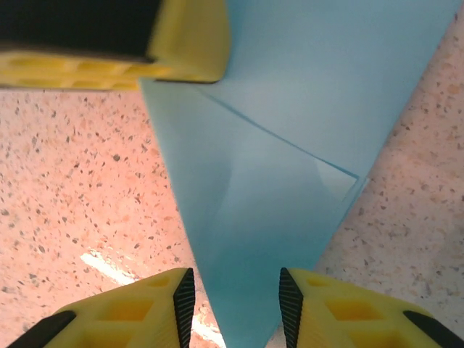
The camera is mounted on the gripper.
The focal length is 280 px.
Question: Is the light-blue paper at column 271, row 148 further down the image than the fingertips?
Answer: no

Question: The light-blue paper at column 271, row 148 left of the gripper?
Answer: no

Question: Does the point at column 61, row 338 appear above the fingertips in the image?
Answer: no

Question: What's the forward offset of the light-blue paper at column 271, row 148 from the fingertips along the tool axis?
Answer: 3.8 cm

